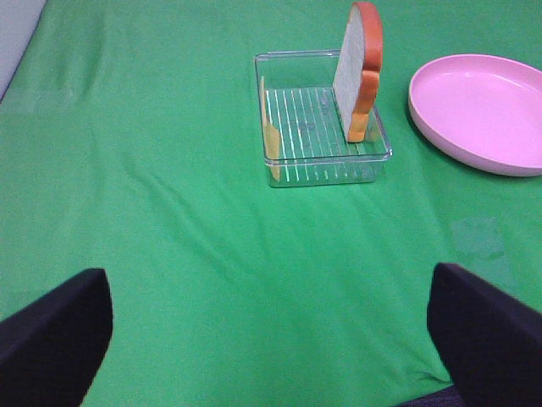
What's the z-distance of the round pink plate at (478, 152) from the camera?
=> I'd estimate 0.491 m.
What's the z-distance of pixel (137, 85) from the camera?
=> I'd estimate 0.566 m.
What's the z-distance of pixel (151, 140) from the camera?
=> I'd estimate 0.501 m.
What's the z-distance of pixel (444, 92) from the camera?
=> I'd estimate 0.558 m.
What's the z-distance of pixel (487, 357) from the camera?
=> I'd estimate 0.094 m.
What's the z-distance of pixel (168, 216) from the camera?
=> I'd estimate 0.432 m.
